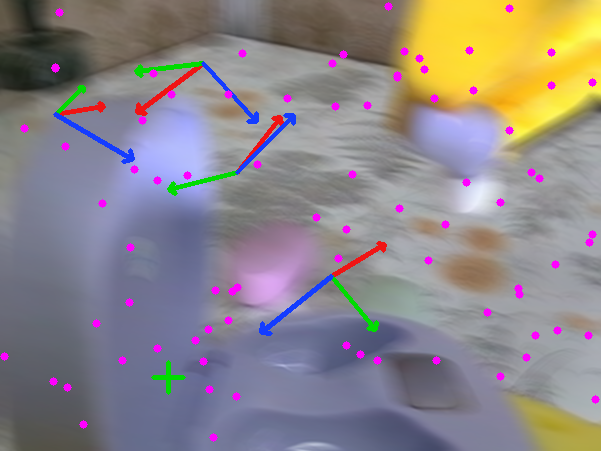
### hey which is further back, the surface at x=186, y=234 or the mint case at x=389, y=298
the mint case at x=389, y=298

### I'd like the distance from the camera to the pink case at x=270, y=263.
0.341 m

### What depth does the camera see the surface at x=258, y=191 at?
0.460 m

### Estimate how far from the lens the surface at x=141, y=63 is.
0.722 m

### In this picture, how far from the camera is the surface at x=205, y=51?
0.753 m

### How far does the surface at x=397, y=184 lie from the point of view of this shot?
0.473 m

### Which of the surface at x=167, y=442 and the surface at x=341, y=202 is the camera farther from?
the surface at x=341, y=202

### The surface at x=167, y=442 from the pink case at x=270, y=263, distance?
0.274 m

